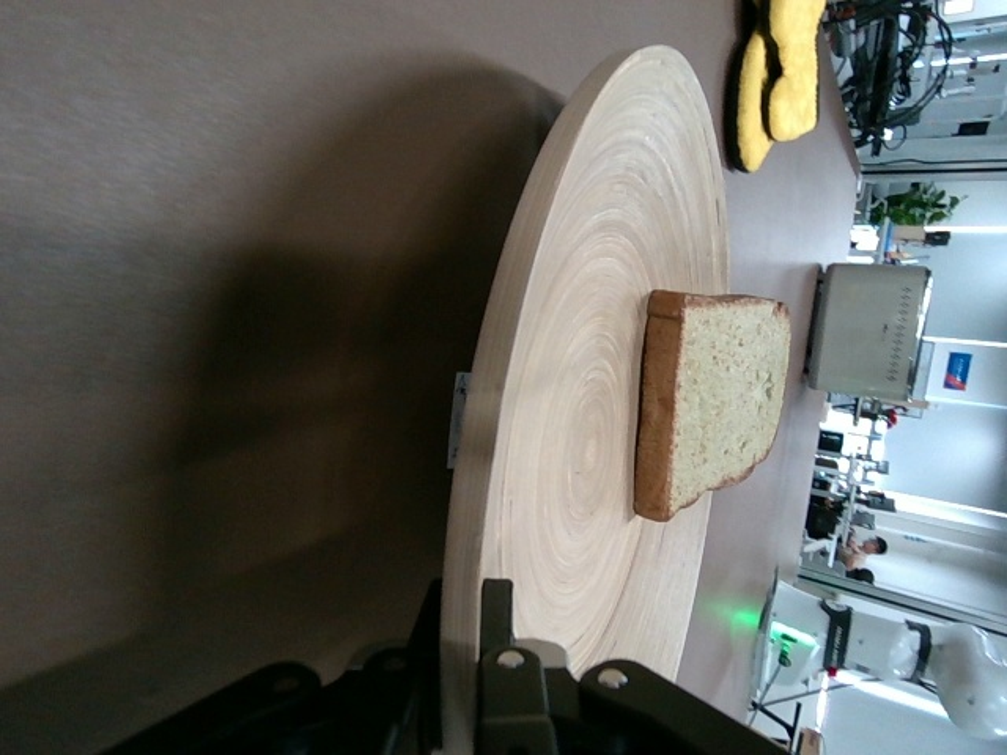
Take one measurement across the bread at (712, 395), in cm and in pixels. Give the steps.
Real size ≈ 10.5 cm
Edge pixels: (705, 493), (720, 294)
Size in the image = sqrt((720 - 705)^2 + (493 - 294)^2) = 200 px
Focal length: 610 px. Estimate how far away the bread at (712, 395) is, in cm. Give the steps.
Depth = focal length * real size / size in the image = 610 * 10.5 / 200 = 32.0 cm
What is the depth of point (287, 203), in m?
0.144
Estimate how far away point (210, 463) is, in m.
0.136
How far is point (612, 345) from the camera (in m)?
0.261
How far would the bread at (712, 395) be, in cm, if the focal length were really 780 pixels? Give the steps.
Depth = focal length * real size / size in the image = 780 * 10.5 / 200 = 41.0 cm
